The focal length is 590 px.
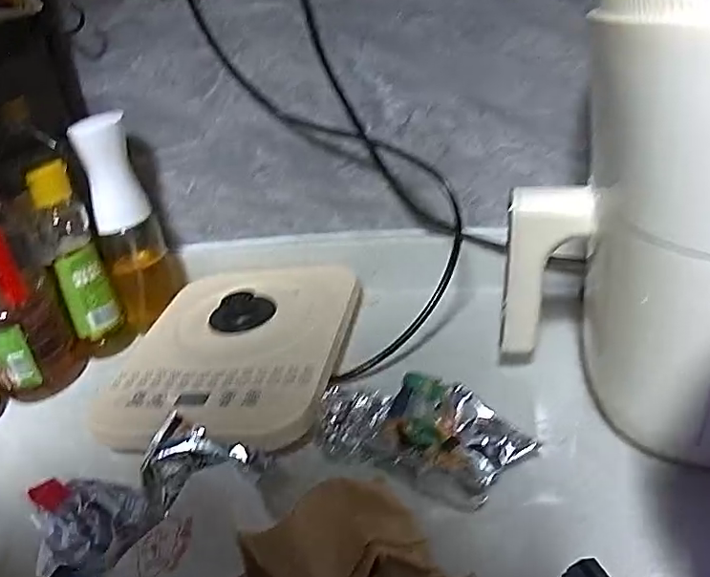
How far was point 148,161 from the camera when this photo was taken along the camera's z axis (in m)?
0.542

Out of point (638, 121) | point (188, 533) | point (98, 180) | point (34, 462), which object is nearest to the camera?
point (638, 121)

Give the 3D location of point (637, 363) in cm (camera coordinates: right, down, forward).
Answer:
(15.7, 3.6, 29.8)

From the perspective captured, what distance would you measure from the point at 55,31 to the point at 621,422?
0.570m

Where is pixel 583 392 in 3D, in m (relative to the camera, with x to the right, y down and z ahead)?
(0.156, 0.066, 0.375)

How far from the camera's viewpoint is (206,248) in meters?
0.571

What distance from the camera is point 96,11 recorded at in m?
0.470

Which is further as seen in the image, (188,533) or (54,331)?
(54,331)

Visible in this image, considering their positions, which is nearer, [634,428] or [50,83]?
[634,428]

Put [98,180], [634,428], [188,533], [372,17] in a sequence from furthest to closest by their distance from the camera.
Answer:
1. [98,180]
2. [372,17]
3. [634,428]
4. [188,533]

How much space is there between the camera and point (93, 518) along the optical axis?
0.278 m

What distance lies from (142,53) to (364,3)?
0.670 ft

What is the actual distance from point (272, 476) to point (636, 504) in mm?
218

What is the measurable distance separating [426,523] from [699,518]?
6.14 inches

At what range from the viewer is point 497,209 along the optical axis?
0.495m

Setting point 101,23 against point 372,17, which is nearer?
point 372,17

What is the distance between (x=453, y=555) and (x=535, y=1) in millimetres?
392

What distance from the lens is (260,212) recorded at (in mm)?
545

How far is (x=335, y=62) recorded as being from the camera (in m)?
0.462

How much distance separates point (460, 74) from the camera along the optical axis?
0.447 meters

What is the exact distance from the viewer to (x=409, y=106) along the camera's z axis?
469 mm

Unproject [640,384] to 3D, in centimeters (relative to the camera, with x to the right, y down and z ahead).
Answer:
(16.1, 4.8, 30.0)

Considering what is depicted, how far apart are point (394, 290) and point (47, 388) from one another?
323 mm
